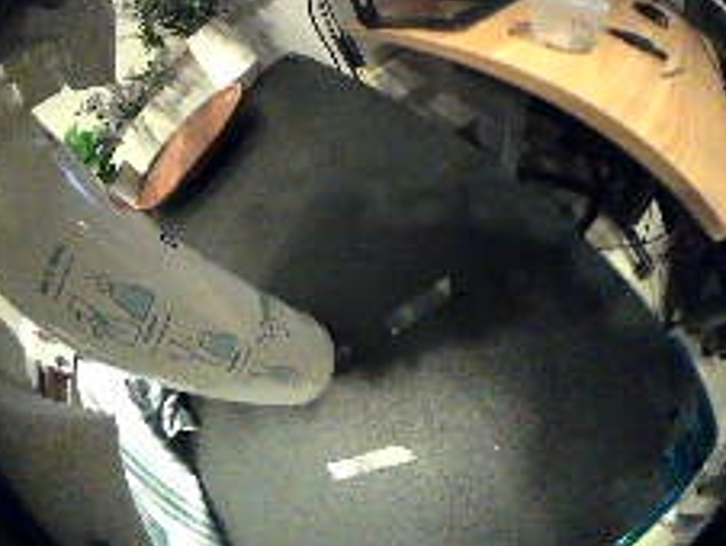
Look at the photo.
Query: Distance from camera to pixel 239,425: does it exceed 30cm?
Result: No
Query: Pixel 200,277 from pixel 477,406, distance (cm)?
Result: 13.5cm
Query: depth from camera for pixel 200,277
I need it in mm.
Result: 74mm
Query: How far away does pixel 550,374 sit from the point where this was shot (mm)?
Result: 99mm
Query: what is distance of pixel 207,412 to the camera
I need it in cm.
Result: 16.6cm
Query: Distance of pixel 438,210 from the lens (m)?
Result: 0.149m
